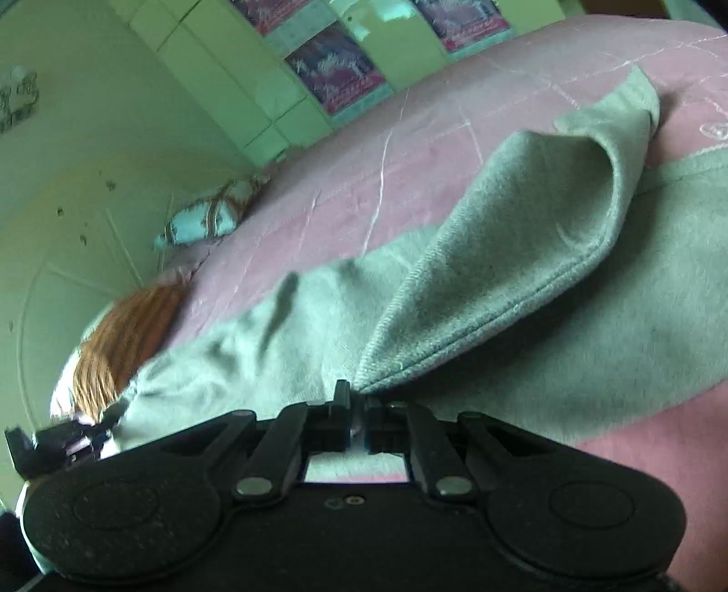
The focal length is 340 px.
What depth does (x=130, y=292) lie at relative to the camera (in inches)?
44.18

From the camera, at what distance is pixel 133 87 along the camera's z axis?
127.1cm

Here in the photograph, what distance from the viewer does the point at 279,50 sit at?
56.36 inches

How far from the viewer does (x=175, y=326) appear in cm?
75.0

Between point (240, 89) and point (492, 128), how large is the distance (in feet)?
5.950

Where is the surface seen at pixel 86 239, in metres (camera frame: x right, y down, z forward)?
(-1.040, -0.304, 0.996)

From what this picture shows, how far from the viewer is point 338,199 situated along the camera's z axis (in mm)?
607

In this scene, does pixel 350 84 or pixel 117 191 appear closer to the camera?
pixel 117 191

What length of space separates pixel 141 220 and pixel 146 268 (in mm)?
229

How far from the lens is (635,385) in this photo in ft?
0.422

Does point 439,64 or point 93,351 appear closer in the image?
point 93,351

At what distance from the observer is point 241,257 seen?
0.764 metres

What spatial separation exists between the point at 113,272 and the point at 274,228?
822 mm

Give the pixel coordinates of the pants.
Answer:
(500, 273)

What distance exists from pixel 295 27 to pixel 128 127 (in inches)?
40.03

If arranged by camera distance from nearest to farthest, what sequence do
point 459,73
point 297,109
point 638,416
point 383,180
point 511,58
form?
point 638,416, point 383,180, point 511,58, point 459,73, point 297,109

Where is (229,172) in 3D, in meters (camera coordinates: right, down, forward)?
(-0.716, -0.827, 1.730)

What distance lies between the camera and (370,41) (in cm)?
136.3
